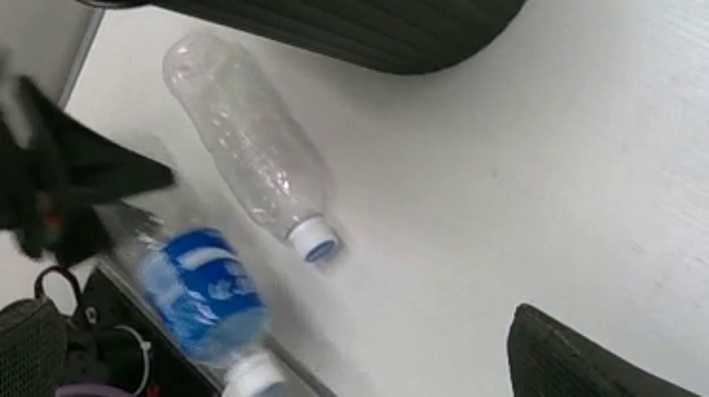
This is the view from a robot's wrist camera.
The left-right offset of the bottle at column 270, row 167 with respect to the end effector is 3.0 centimetres to the left.
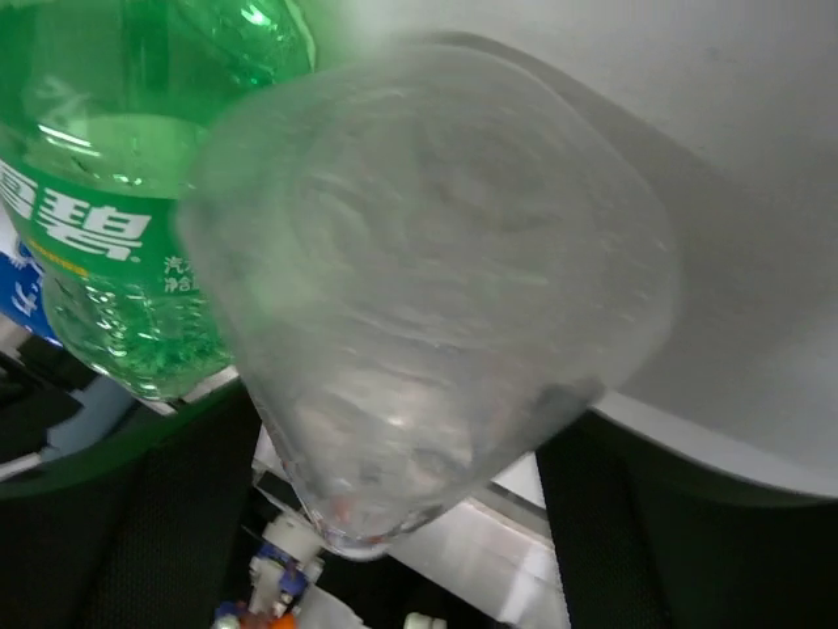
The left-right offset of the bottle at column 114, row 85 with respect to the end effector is 4.7 centimetres to the left.
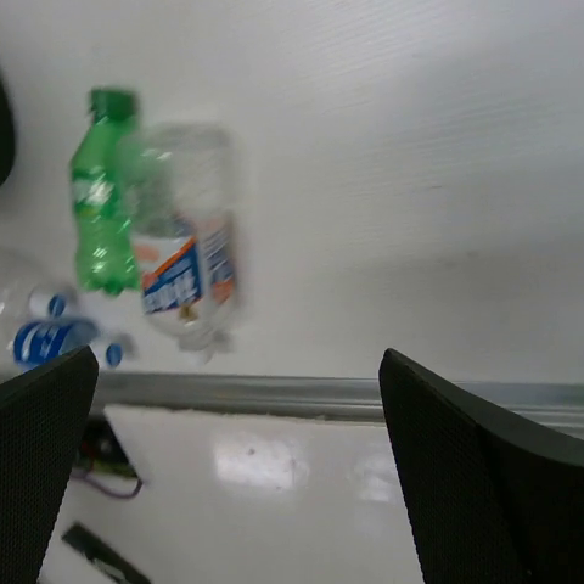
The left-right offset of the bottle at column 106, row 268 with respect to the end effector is 11.9 centimetres to the left.
